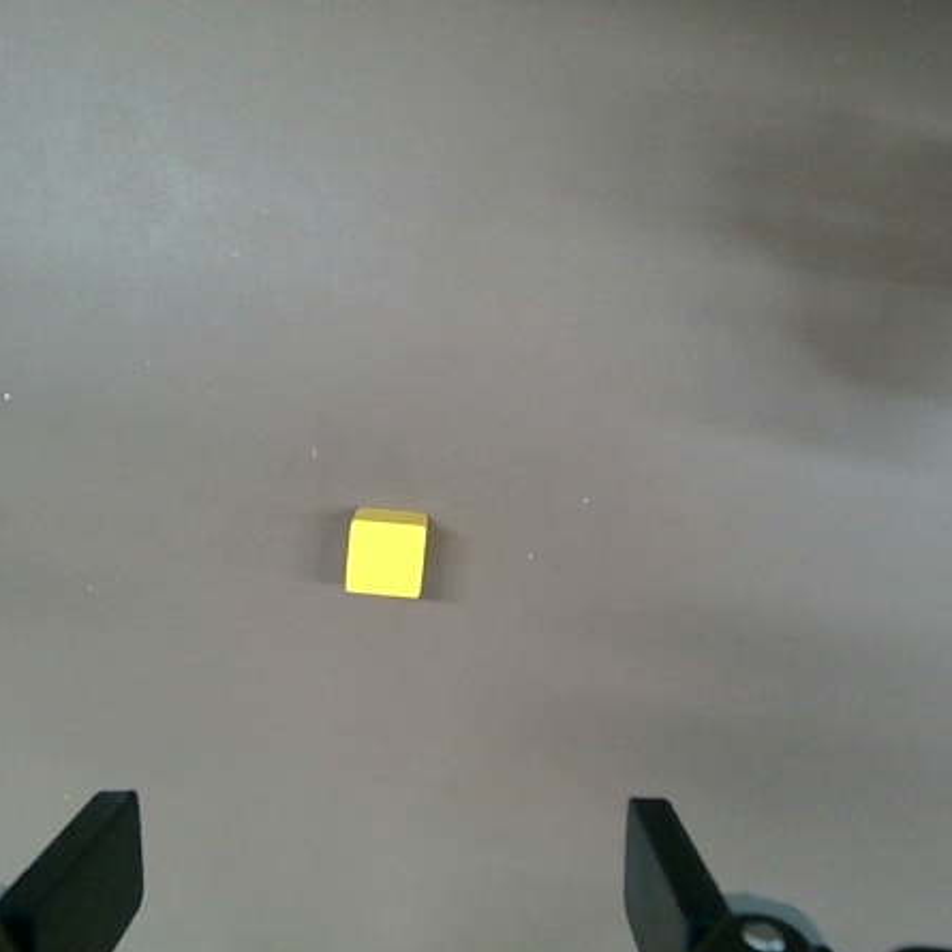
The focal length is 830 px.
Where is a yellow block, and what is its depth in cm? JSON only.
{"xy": [386, 555], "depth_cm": 55.1}
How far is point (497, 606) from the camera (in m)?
0.602
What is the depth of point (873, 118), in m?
0.532
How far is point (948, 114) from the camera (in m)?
0.530
